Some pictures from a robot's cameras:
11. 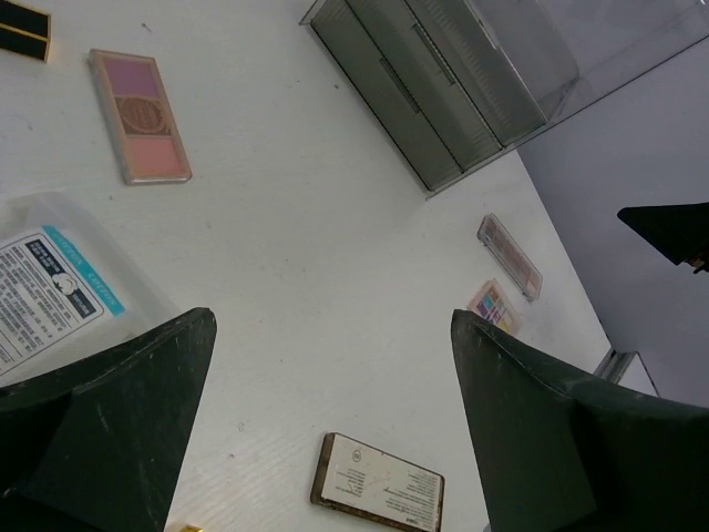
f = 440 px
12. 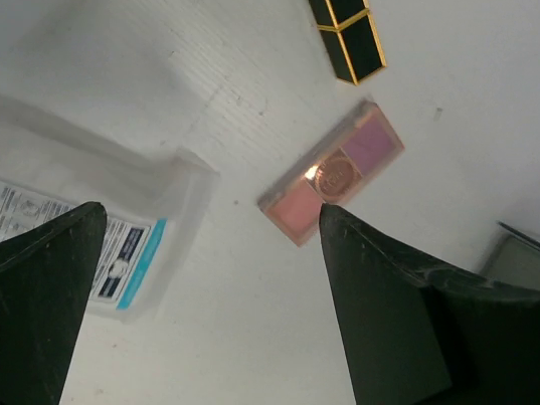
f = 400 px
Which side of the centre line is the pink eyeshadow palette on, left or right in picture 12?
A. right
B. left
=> A
